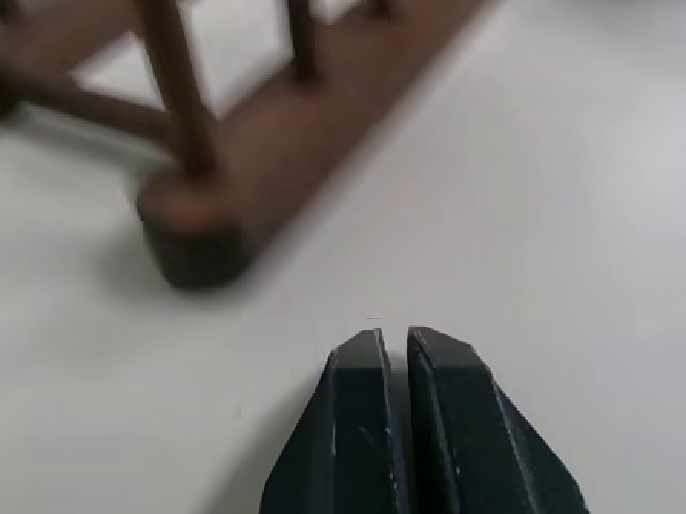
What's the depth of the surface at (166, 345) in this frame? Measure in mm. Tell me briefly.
The camera is 113 millimeters from the surface at (166, 345).
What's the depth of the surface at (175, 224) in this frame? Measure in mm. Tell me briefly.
The camera is 117 millimeters from the surface at (175, 224).
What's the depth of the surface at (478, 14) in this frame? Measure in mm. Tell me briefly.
The camera is 206 millimeters from the surface at (478, 14).
